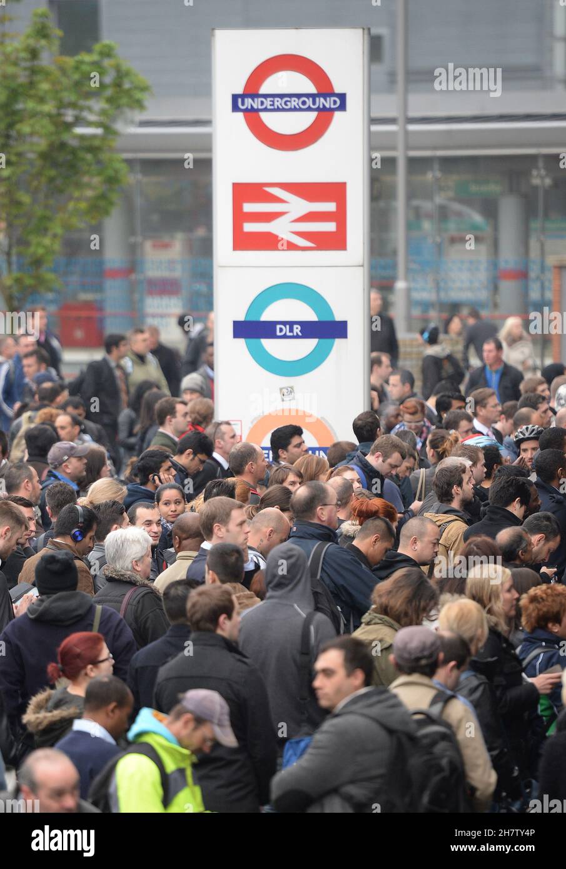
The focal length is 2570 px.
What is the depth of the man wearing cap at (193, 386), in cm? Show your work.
Edge pixels: (189, 374), (189, 403)
True span ≈ 29.7 cm
Span in pixels = 403 - 374 = 29 px
Distance = focal length * true span / span in pixels = 2570 * 29.7 / 29 = 2632.0 cm
